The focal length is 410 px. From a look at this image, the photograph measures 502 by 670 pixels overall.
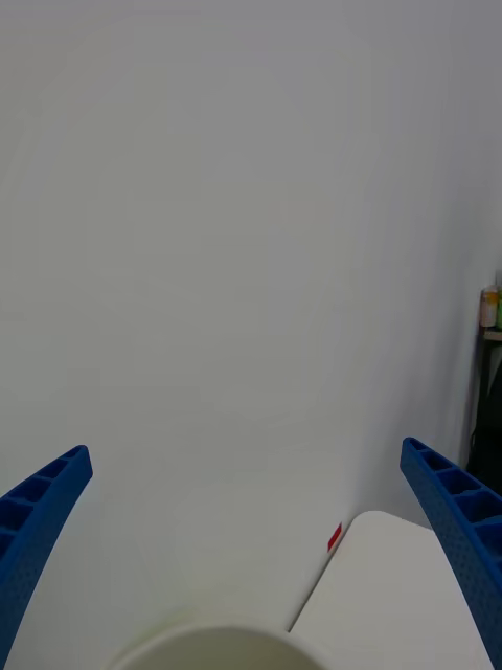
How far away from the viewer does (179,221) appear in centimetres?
25.8

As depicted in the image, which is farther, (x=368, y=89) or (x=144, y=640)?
(x=368, y=89)

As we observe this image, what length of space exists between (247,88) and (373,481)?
48.3cm

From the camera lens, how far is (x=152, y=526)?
27.3 cm

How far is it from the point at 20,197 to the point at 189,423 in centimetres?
17.1

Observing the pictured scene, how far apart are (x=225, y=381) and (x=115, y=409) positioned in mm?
91

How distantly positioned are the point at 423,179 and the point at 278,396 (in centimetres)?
37.0

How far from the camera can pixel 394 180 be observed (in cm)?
47.3

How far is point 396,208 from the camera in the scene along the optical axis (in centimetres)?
48.6

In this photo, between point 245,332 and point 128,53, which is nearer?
point 128,53

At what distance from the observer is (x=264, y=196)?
1.028 feet

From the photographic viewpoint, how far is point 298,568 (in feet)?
1.425

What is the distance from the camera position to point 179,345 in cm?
27.0

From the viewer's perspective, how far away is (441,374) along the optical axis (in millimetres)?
707

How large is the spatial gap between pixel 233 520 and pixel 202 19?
0.359 metres

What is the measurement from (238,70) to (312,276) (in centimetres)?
17.3

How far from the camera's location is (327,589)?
47.9cm

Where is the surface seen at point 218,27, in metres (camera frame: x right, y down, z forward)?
(-0.020, -0.198, 0.261)

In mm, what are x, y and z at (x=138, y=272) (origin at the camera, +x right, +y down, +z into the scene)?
(-65, -38, 241)

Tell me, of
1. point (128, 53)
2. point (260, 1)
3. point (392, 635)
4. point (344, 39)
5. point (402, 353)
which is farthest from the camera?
point (402, 353)

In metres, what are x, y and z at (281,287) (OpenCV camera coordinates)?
(0.027, -0.042, 0.345)

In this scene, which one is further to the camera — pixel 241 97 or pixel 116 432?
pixel 241 97

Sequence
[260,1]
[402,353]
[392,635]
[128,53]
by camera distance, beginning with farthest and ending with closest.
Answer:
[402,353]
[392,635]
[260,1]
[128,53]
